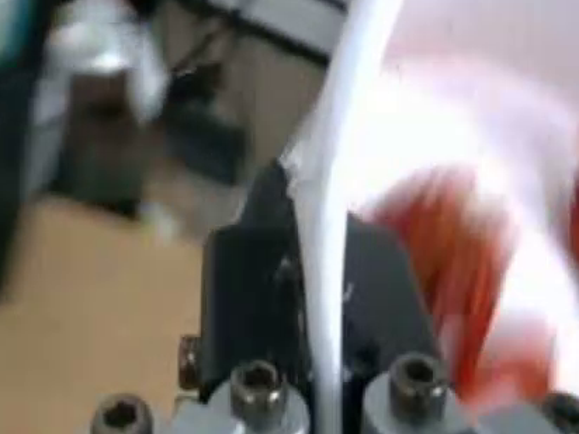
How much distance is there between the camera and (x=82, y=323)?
55.6 cm

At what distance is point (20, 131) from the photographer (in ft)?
1.696

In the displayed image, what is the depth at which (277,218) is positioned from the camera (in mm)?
141

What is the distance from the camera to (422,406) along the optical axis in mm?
101

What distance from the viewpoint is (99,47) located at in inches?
43.83

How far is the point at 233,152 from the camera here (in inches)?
91.71

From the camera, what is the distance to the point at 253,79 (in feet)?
9.450
